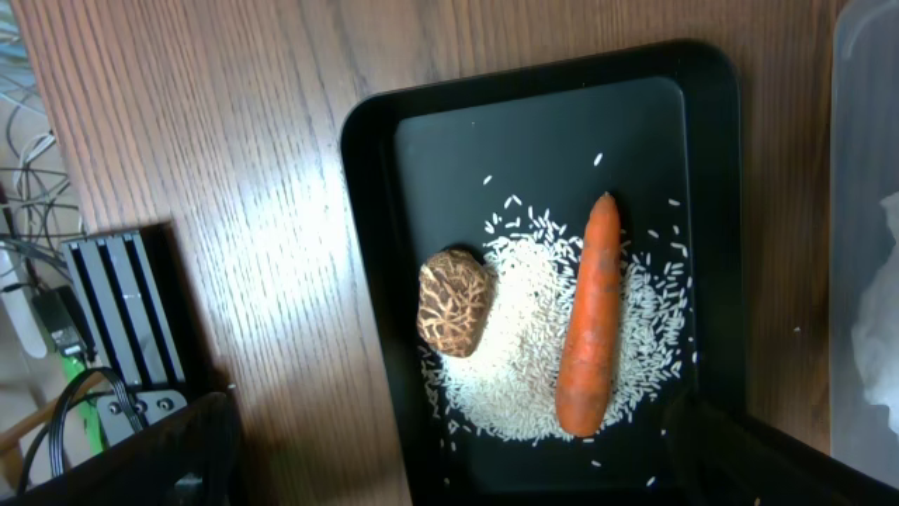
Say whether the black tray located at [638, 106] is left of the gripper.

No

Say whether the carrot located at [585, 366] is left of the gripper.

No

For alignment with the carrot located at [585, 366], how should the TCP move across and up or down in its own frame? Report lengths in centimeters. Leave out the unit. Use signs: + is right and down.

[7.3, 9.4]

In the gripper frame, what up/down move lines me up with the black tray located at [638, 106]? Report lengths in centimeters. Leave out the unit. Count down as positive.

-3.7

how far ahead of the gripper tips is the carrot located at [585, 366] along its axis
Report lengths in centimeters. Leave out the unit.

12.8

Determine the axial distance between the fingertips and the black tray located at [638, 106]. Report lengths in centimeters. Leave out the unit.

17.8

